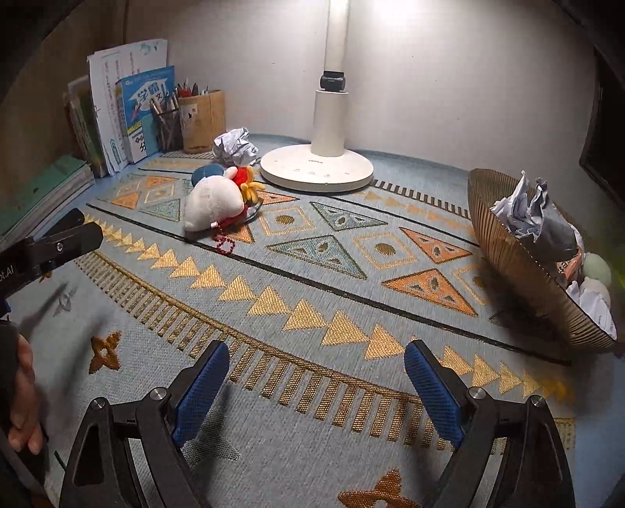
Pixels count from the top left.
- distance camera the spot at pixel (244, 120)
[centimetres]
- about 39.4 cm
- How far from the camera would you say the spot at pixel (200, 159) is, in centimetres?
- about 35.4 cm
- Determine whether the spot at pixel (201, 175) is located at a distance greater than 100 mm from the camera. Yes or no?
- yes
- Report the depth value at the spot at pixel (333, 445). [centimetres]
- about 10.2 cm
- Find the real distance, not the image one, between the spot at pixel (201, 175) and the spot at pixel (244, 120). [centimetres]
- about 28.9 cm
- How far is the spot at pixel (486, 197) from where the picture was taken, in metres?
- about 0.237 m
